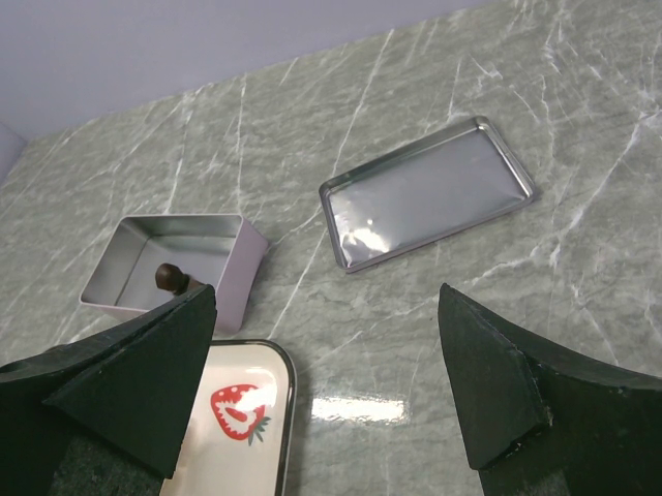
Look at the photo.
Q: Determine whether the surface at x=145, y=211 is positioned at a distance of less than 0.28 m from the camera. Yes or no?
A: No
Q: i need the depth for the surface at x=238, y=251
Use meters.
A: ~0.404 m
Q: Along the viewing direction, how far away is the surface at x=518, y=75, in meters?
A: ~0.442 m
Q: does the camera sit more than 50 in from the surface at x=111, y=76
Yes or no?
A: No
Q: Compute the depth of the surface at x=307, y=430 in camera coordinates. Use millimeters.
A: ~334 mm
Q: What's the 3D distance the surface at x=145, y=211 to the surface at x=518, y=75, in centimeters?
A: ~50.5 cm
